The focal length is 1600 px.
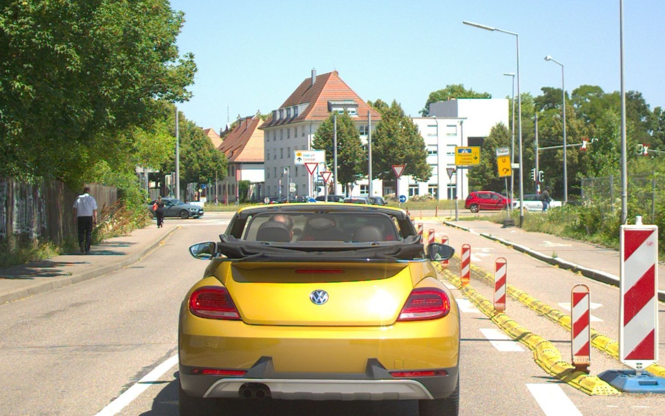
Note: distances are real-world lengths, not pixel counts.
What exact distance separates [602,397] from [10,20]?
17913 millimetres

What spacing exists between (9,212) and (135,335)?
18598 mm

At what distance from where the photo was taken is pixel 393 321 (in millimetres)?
10046

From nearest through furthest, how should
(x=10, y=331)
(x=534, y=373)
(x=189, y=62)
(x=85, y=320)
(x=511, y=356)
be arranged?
(x=534, y=373) < (x=511, y=356) < (x=10, y=331) < (x=85, y=320) < (x=189, y=62)

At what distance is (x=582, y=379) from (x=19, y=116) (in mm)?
17265

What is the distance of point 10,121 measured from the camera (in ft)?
92.3

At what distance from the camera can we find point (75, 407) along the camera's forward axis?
454 inches

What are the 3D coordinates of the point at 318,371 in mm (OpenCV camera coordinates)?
(-78, 922, 9054)

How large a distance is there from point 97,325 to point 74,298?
18.0ft

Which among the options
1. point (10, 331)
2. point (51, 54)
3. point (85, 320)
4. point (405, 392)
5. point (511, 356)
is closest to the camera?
point (405, 392)

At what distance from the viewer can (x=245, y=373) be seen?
9095 millimetres

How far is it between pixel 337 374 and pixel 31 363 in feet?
21.2

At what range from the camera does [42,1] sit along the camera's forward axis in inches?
1089

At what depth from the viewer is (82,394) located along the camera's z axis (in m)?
12.3

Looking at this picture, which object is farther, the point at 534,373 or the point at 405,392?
the point at 534,373

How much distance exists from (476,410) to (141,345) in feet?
19.4

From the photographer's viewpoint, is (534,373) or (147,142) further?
(147,142)

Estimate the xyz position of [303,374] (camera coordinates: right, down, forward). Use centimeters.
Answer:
(-17, 95, 916)

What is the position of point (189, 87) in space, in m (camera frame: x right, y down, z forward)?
(-3.66, -3.07, 40.97)

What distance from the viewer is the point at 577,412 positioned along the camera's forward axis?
11.5 metres

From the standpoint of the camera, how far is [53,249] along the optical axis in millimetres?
39377

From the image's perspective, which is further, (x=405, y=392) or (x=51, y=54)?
(x=51, y=54)

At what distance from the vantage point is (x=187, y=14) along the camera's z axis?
42183mm
